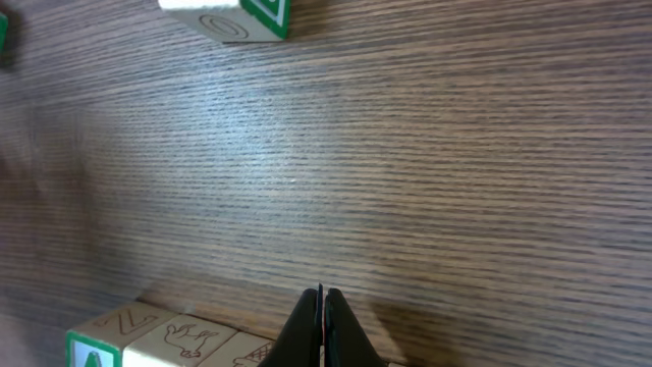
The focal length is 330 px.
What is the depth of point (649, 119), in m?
0.09
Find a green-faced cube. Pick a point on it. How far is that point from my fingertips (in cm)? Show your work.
Where the fingertips would meet: pixel (322, 304), depth ≈ 9.5 cm
Green-faced cube: pixel (231, 20), depth ≈ 10.4 cm
Forward = object depth − fingertip depth = 10.4 − 9.5 = 0.9 cm
Right of the fingertips ≈ -2.9 cm
Down from the fingertips ≈ -8.6 cm
Total distance = √(forward² + right² + down²) = √(0.9² + (-2.9)² + (-8.6)²) = 9.1 cm
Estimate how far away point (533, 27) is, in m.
0.10
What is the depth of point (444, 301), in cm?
10.7
